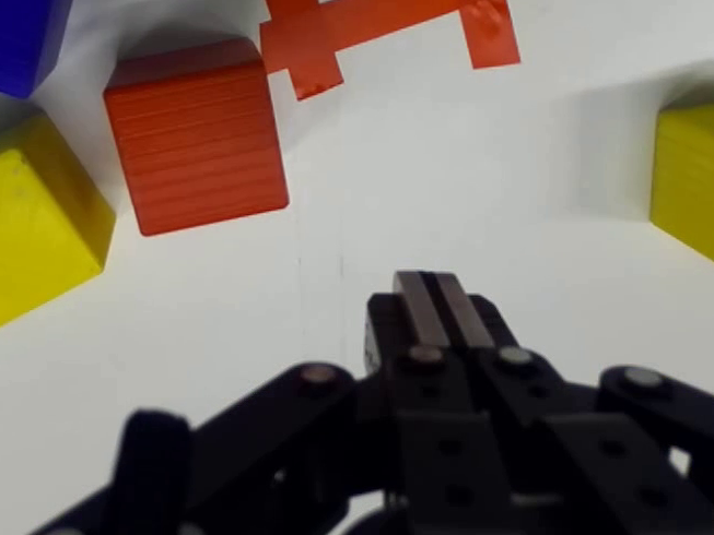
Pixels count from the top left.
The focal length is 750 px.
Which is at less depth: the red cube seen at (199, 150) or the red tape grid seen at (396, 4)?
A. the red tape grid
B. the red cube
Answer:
B. the red cube
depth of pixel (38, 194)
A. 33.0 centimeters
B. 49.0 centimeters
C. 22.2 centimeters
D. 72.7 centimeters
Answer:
C. 22.2 centimeters
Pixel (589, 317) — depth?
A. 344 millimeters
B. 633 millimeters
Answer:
A. 344 millimeters
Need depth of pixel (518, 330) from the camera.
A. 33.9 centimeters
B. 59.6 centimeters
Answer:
A. 33.9 centimeters
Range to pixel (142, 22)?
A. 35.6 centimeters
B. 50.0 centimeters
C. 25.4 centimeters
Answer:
C. 25.4 centimeters
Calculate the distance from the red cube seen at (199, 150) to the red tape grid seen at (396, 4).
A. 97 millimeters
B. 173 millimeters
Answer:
A. 97 millimeters
